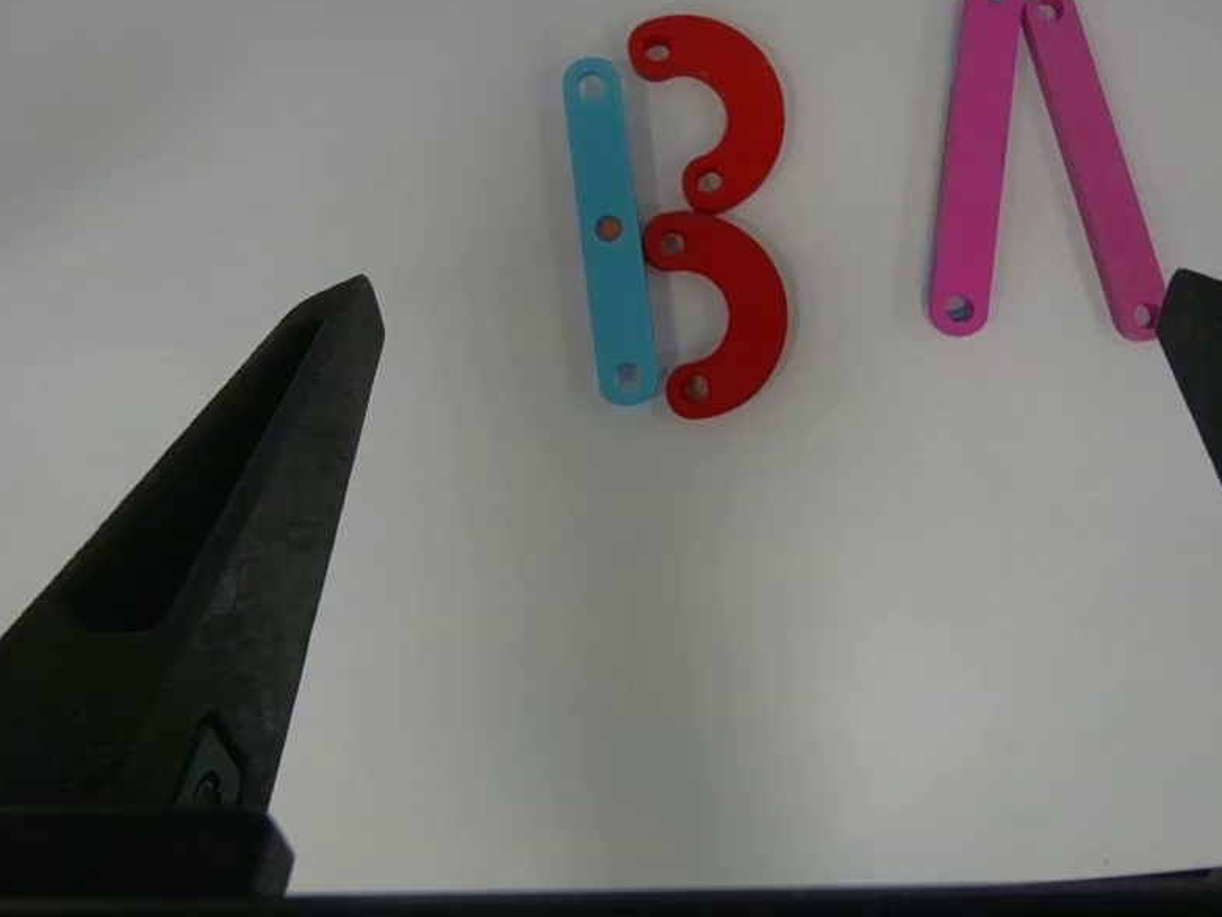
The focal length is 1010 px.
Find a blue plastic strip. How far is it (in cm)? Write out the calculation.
Position in the image: (596, 116)
Opposite edges: (588, 58), (631, 405)
Size in pixels = sqrt((631 - 588)^2 + (405 - 58)^2) = 350 px
Physical size: about 12.0 cm
Depth = focal length * physical size / size in pixels = 1010 * 12.0 / 350 = 34.6 cm
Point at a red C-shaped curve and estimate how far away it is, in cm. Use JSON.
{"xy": [693, 46], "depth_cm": 35.1}
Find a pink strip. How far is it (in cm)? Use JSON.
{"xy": [1083, 124], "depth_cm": 34.8}
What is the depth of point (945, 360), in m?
0.34
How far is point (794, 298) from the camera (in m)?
0.35
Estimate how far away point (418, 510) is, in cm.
34.2
